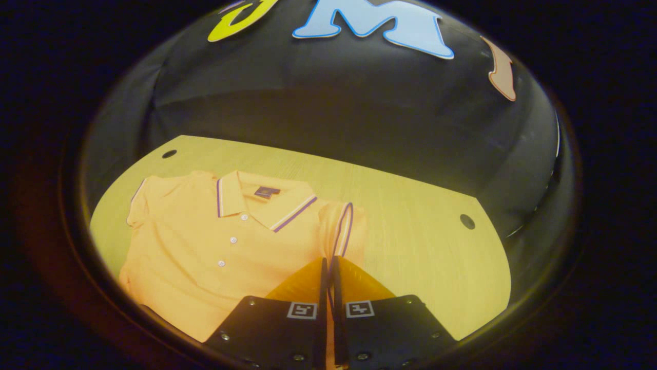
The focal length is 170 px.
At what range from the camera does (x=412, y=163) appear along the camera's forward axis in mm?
370

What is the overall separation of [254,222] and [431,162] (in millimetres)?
413

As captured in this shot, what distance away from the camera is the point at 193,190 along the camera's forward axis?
258 millimetres

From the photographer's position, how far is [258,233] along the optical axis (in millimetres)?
217

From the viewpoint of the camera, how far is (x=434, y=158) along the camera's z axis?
34.1 centimetres

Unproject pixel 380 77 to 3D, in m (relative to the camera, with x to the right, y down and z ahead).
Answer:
(0.113, -0.284, 0.242)

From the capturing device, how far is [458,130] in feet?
0.879

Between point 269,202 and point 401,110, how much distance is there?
1.101ft

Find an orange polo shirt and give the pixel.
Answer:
[206, 246]

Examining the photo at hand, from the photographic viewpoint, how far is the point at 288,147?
0.432 meters

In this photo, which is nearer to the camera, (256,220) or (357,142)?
(256,220)

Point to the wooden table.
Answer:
(421, 246)

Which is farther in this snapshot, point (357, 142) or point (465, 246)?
point (357, 142)

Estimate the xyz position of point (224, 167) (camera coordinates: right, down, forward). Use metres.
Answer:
(-0.243, -0.093, 0.352)

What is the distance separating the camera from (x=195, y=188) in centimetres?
26.3

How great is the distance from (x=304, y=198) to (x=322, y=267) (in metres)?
0.161

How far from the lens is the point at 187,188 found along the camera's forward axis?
260mm

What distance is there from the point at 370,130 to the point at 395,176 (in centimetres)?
14.3

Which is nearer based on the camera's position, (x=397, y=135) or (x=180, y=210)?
(x=180, y=210)
